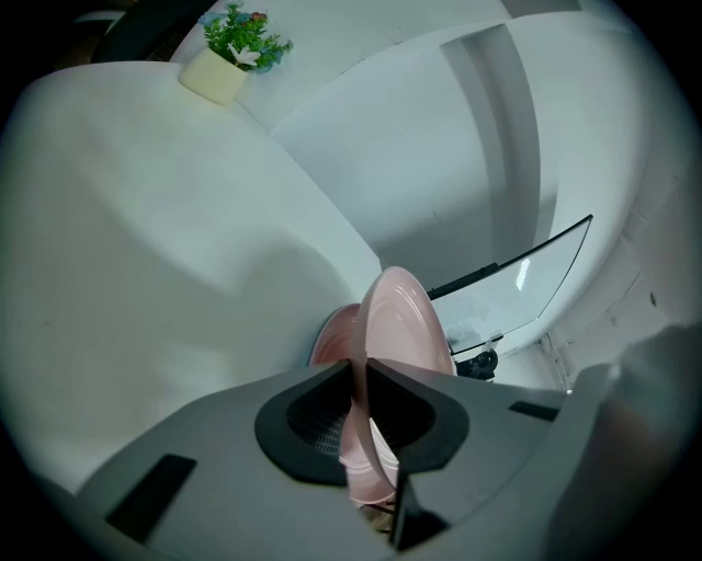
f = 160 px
Quick one: the point at <244, 351> nearer the lens than the point at <457, 268>? Yes or no?
Answer:
yes
Which of the point at <307, 292> and the point at <361, 170> is the camera farther from?
Answer:
the point at <361, 170>
distance from camera to the point at <244, 161>?
Answer:
approximately 8 inches
how far the point at <361, 170> from the point at <283, 297>
Answer:
approximately 22 inches
please estimate depth for the point at <477, 361>
Answer:
approximately 36 inches
